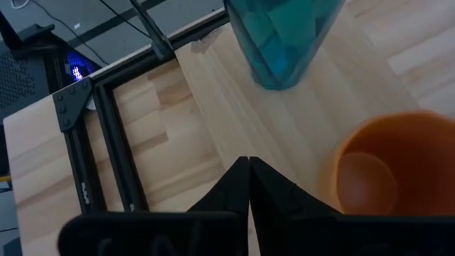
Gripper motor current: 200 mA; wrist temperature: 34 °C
Is the orange mug at column 384, row 171 positioned to the left or right of the gripper in this frame? Going by the photo, right.
To aim the TCP right at the orange mug at column 384, row 171, is that up or down in the image? Looks like down.
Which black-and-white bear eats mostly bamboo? The giant panda
Robot: what's my move to the tumbler at column 284, row 35 in my own frame, on all axes (meters)? Roughly is fine. 0.02 m right, 0.06 m up and 0.05 m forward, relative to the hand.
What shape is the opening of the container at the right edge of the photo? The opening is round.
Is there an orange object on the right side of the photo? Yes, there is.
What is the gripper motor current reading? The gripper motor current is 200 mA.
what depth is the orange mug at column 384, row 171 at
[meters] Roughly is fine. Depth: 0.21 m.
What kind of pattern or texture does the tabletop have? The tabletop has a light wood grain pattern.
